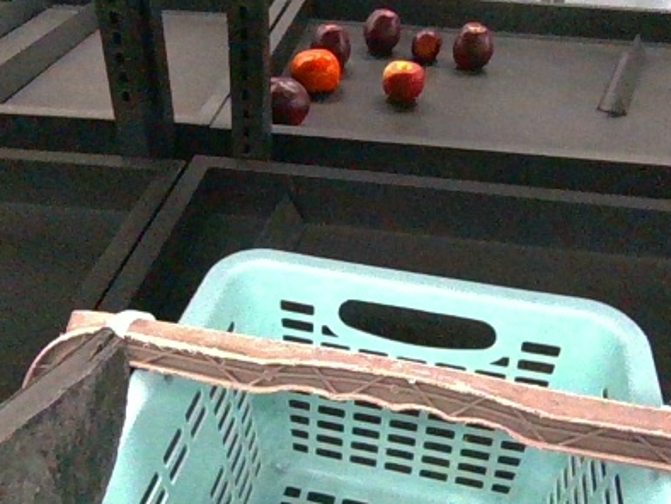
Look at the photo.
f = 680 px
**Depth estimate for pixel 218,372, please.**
12.3 inches

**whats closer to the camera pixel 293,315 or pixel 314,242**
Pixel 293,315

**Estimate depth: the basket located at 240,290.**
18.0 inches

